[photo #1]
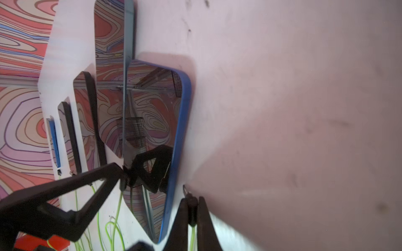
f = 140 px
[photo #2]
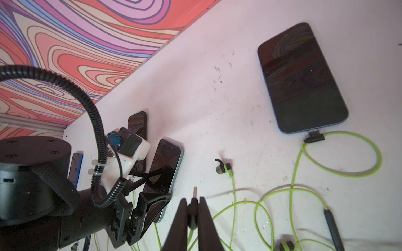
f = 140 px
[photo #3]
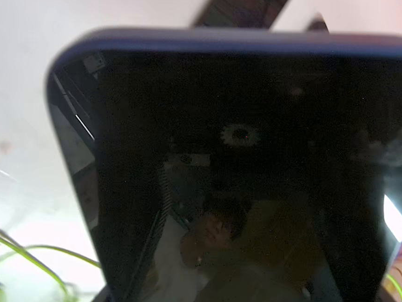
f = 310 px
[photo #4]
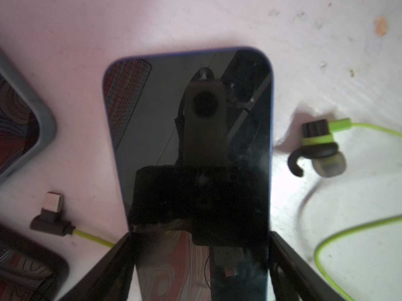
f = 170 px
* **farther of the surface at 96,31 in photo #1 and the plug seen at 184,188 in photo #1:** the surface at 96,31 in photo #1
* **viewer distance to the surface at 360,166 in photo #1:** 2.0 inches
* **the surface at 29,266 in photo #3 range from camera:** 10.4 inches
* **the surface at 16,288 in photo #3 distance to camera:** 10.4 inches
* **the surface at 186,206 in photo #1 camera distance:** 3.3 inches
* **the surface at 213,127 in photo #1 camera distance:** 3.5 inches
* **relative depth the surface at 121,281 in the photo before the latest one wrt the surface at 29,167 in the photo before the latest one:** -6.2 inches
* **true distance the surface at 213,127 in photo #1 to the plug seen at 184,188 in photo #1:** 2.1 inches
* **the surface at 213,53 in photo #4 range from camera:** 2.7 inches
